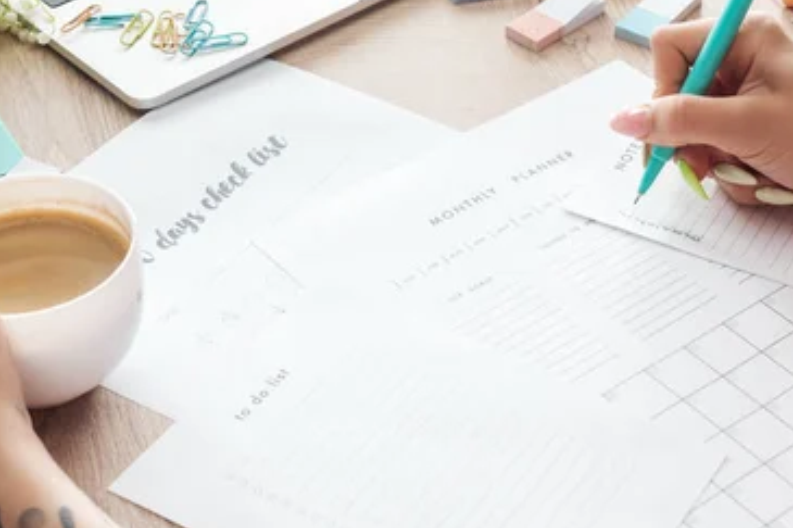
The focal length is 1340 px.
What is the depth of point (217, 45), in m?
0.93
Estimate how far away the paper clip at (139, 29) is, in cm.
94.8
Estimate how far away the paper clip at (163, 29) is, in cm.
94.0
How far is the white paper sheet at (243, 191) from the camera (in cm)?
83.5
